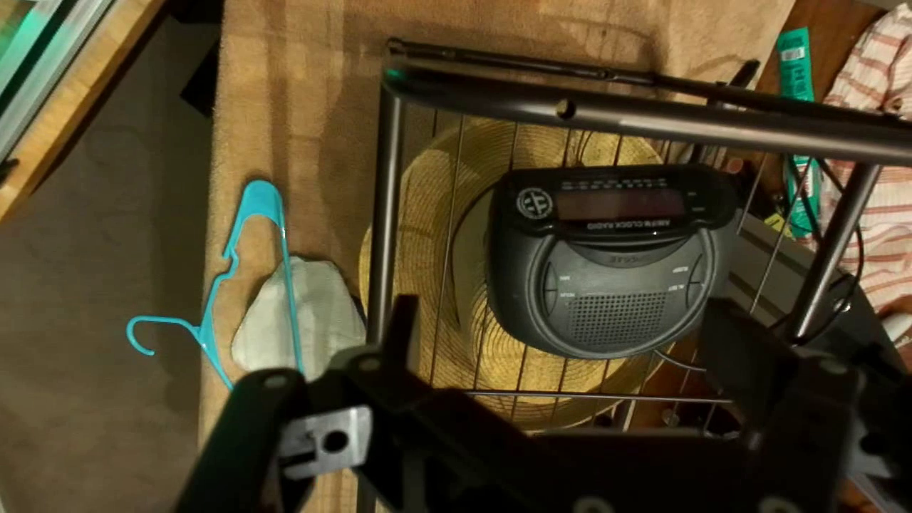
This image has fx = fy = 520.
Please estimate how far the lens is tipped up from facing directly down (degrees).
21
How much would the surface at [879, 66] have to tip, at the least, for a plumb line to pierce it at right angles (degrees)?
5
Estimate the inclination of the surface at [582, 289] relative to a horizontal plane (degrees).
8
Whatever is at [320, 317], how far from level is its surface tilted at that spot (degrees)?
7
